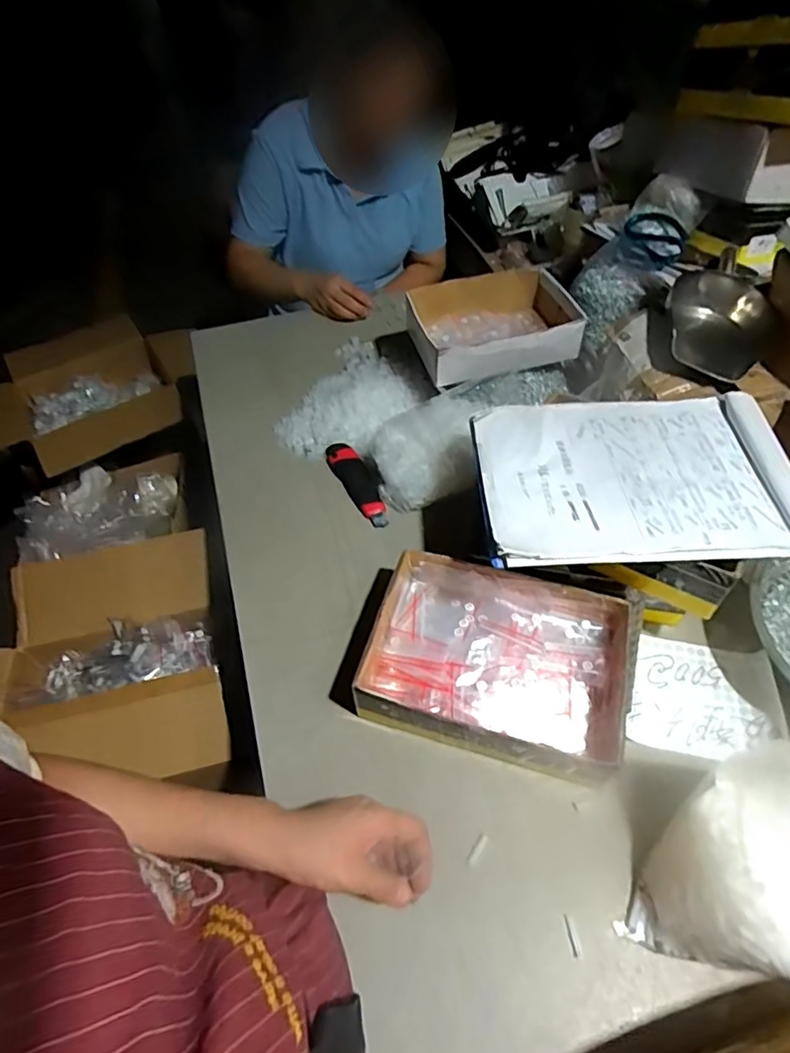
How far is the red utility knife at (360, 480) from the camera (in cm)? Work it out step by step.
Opposite edges: (331, 444), (387, 525)
True size across the line of sight ≈ 13.5 cm
Size in the image = √((387 − 331)² + (525 − 444)²) = 98 px
Focal length ≈ 580 px
Distance from the camera = focal length × true size ÷ size in the image = 580 × 13.5 ÷ 98 = 79.9 cm
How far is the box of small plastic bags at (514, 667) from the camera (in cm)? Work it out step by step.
Opposite edges: (370, 633), (632, 698)
True size across the line of sight ≈ 28.1 cm
Size in the image = √((632 − 370)² + (698 − 633)²) = 270 px
Distance from the camera = focal length × true size ÷ size in the image = 580 × 28.1 ÷ 270 = 60.4 cm
